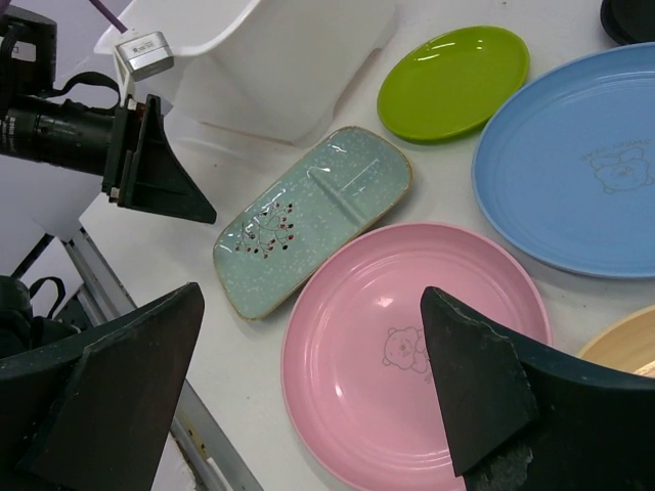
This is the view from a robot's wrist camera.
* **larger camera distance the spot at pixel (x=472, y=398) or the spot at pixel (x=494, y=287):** The spot at pixel (x=494, y=287).
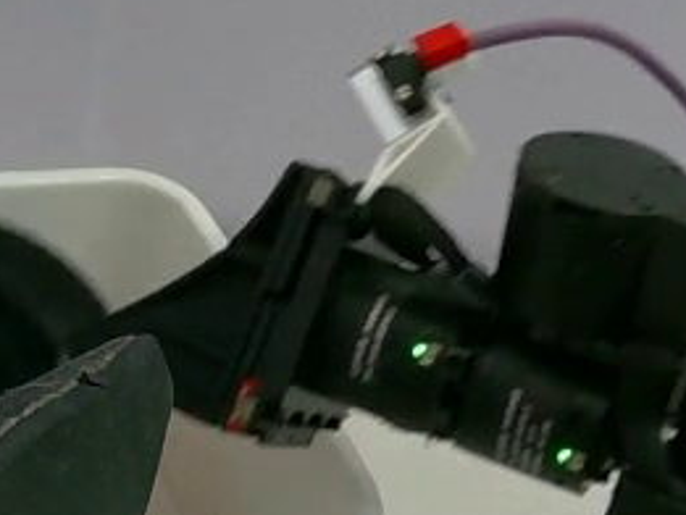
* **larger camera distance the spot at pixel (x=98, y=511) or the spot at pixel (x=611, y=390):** The spot at pixel (x=611, y=390).
